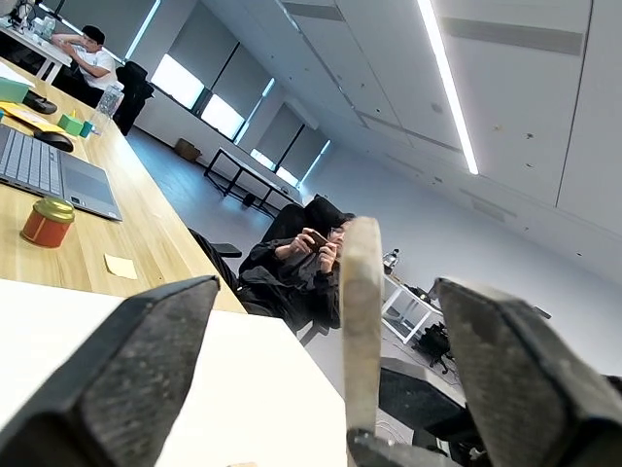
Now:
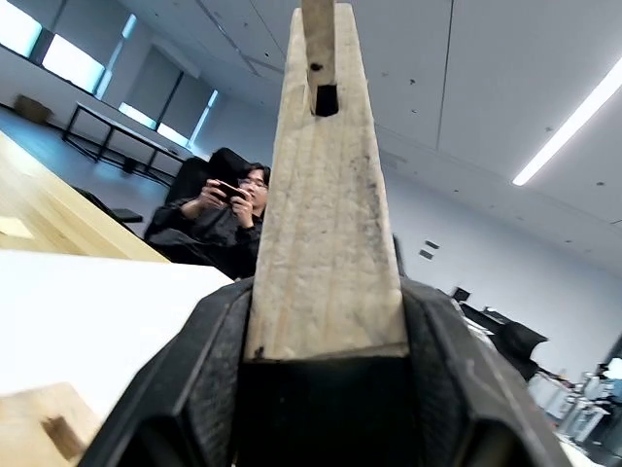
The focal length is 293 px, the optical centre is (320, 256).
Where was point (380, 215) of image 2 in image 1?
moved
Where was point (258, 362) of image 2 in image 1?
moved
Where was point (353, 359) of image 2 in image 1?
out of view
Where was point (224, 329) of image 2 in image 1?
on the gripper
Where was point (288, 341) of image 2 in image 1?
out of view
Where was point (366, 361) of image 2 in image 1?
moved
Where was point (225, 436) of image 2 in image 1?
on the gripper
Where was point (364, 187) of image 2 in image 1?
moved
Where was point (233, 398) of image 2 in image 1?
on the gripper
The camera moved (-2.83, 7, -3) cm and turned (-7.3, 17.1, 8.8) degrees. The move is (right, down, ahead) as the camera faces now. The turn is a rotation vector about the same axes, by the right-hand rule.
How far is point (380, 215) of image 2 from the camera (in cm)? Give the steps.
Same point in image 1: it moved, so can't triangulate
Estimated depth ≈ 8.6 cm
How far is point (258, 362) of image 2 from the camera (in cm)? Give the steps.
Same point in image 1: it moved, so can't triangulate
Estimated depth ≈ 7.2 cm
